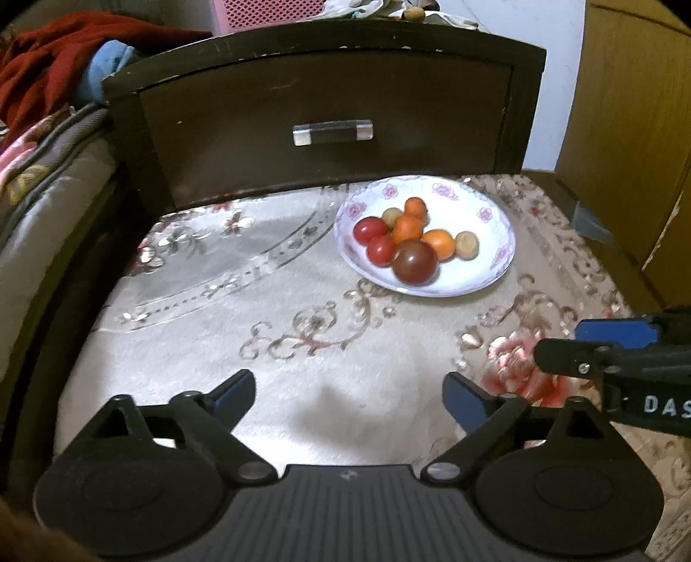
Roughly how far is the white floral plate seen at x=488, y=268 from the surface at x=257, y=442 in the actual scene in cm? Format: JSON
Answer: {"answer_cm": 25.0}
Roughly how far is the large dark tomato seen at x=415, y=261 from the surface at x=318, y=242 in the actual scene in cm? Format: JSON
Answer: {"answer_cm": 12.1}
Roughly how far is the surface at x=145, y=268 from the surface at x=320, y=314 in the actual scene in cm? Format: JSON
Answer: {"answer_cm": 22.3}
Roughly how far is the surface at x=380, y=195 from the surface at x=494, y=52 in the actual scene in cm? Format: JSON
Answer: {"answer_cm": 23.5}
